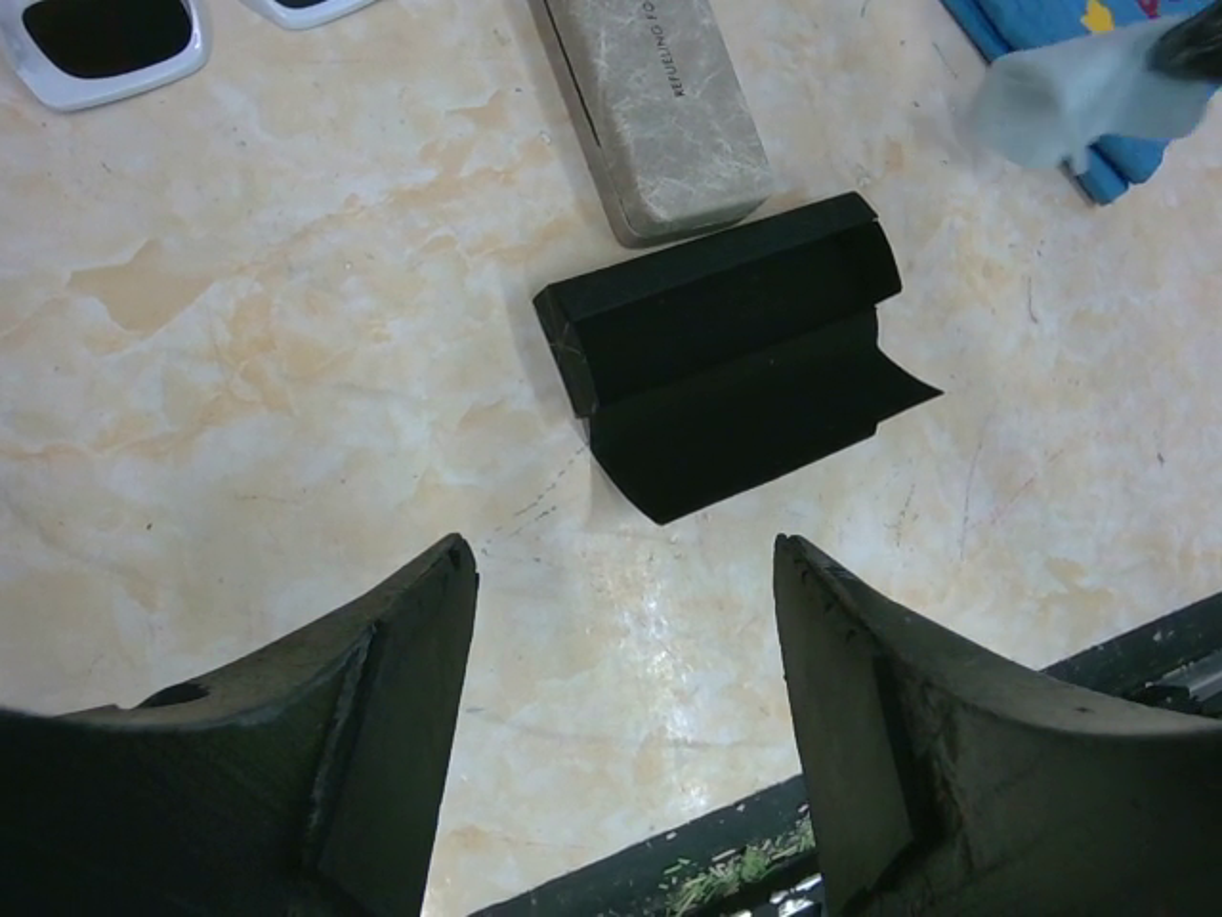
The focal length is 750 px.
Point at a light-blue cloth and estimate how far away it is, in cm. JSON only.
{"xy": [1003, 27], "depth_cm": 40.9}
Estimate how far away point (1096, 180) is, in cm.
42.5
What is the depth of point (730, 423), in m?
0.32
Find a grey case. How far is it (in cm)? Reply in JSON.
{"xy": [652, 90], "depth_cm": 30.0}
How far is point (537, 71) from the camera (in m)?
0.32
